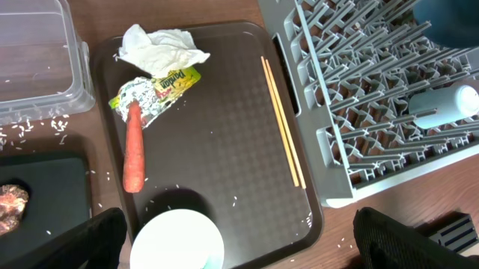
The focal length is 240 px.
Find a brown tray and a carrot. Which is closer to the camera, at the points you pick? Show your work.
Brown tray: at (215, 150), depth ≈ 39.5 cm
Carrot: at (133, 165), depth ≈ 33.8 cm
Comparison: 33.8 < 39.5
Closer: carrot
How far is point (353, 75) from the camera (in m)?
0.437
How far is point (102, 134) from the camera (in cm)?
35.8
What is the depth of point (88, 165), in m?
0.348
